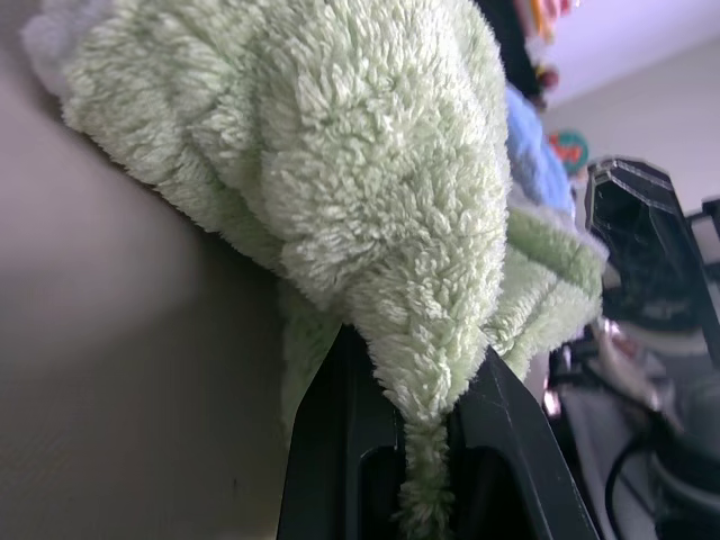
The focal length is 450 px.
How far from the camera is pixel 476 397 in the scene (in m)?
0.064

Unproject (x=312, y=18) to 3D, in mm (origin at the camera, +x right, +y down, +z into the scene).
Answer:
(-7, -35, 61)

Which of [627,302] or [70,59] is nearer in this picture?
[70,59]

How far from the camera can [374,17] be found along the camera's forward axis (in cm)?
6.2

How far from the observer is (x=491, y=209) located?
0.219 feet

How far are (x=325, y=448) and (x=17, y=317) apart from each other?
48 mm

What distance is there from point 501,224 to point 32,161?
0.074 metres

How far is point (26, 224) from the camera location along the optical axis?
0.067m

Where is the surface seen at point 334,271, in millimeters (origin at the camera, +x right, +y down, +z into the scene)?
(-4, 0, 68)

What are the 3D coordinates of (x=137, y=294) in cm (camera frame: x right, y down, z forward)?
(-3.9, 0.4, 7.8)

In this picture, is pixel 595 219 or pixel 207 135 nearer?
pixel 207 135

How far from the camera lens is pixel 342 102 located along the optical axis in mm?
62

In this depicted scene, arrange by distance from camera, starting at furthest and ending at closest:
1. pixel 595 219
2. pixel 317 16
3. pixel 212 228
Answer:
pixel 595 219 → pixel 212 228 → pixel 317 16

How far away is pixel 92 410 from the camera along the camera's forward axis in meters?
0.069

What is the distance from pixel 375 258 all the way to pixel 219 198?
3.3 centimetres

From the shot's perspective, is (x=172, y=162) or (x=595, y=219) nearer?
(x=172, y=162)

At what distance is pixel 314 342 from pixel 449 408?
35 millimetres

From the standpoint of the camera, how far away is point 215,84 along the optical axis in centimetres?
6.5

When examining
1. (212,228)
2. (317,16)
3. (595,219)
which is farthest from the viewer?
(595,219)

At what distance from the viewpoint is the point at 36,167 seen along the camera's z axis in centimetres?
6.9

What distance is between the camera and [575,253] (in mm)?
111

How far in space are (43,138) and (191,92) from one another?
2.7 centimetres

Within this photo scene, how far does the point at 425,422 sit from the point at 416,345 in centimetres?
1.1
